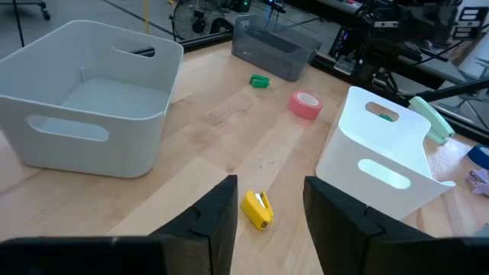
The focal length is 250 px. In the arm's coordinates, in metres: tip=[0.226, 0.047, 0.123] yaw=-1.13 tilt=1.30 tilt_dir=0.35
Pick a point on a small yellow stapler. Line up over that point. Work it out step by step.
Small yellow stapler: pixel (255, 203)
Going straight down, the gripper lands: below the image
Offset right in the image ≈ 0.034 m
Offset up in the image ≈ 0.087 m
Image right, in the arm's axes = (cos(yaw), sin(yaw)) = (cos(-1.13), sin(-1.13)) = (0.427, -0.904)
Image up, in the arm's axes = (-sin(yaw), cos(yaw)) = (0.904, 0.427)
Move = offset right · image right + offset up · image up = 0.034 · (0.427, -0.904) + 0.087 · (0.904, 0.427) = (0.093, 0.006) m
Goal = tip + move = (0.226, 0.047) + (0.093, 0.006) = (0.319, 0.053) m
Length of the move = √(0.093² + 0.006²) = 0.093 m
Lined up already (within 0.02 m)? 0.093 ≥ 0.02, so no
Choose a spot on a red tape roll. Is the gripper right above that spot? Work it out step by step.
Red tape roll: pixel (304, 104)
Going straight down, the gripper lands: below the image
Offset right in the image ≈ 0.130 m
Offset up in the image ≈ 0.321 m
Image right, in the arm's axes = (cos(yaw), sin(yaw)) = (cos(-1.13), sin(-1.13)) = (0.427, -0.904)
Image up, in the arm's axes = (-sin(yaw), cos(yaw)) = (0.904, 0.427)
Move = offset right · image right + offset up · image up = 0.130 · (0.427, -0.904) + 0.321 · (0.904, 0.427) = (0.346, 0.020) m
Goal = tip + move = (0.226, 0.047) + (0.346, 0.020) = (0.572, 0.067) m
Length of the move = √(0.346² + 0.020²) = 0.347 m
Lined up (within 0.02 m)? 0.347 ≥ 0.02, so no
